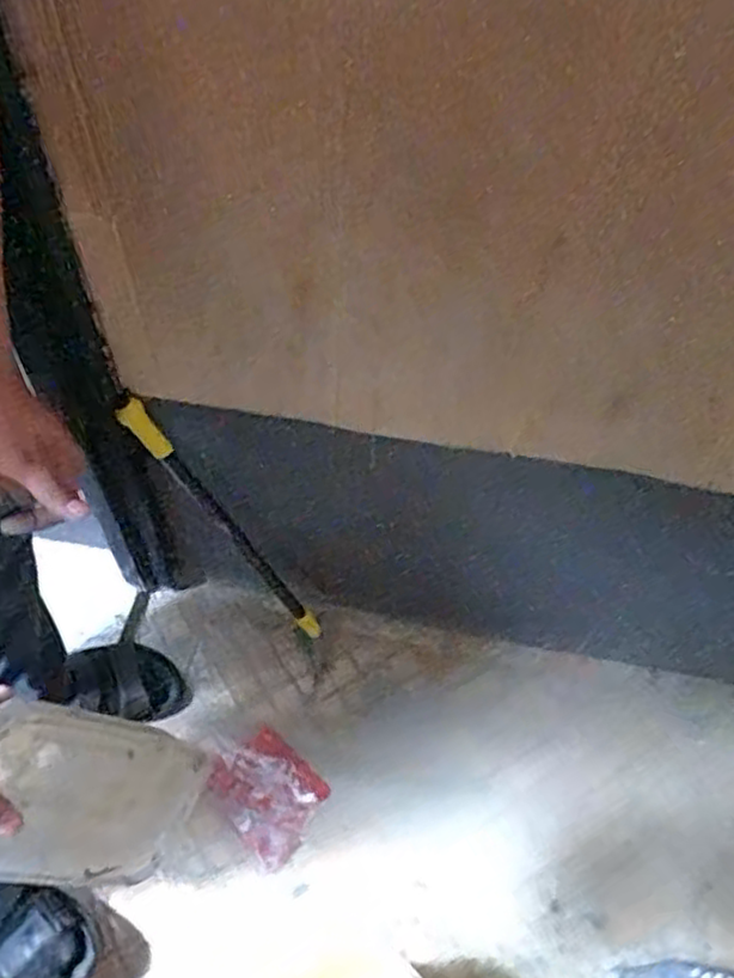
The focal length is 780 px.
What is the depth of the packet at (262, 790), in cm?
112.7
